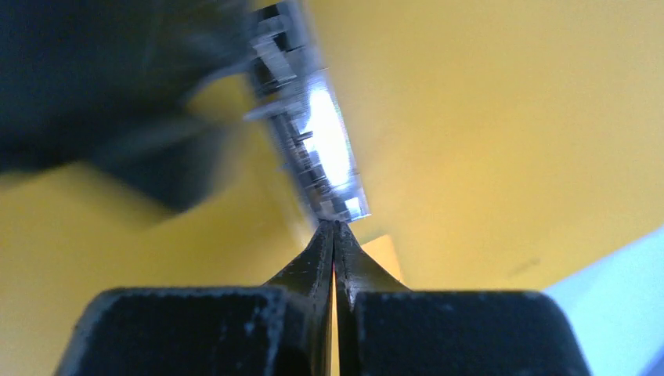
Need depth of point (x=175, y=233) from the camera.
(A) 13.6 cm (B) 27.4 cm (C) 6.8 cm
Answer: (A)
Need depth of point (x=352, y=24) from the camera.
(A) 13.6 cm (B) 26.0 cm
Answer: (A)
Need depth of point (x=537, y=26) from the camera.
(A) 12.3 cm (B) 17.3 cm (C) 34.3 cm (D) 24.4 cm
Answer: (B)
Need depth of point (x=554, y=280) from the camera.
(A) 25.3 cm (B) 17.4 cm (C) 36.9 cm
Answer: (A)
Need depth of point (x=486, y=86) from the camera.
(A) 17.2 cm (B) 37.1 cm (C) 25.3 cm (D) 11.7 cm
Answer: (A)
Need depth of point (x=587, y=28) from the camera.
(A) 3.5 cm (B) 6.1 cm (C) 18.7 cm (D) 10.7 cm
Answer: (C)
